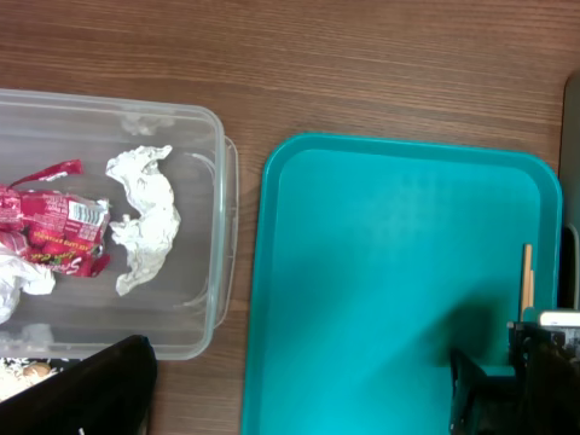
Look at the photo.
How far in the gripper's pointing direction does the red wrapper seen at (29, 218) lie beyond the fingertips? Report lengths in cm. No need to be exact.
24
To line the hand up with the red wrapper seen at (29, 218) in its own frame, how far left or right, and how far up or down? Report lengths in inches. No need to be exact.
left: 11, down: 3
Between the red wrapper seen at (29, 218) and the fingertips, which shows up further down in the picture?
the fingertips
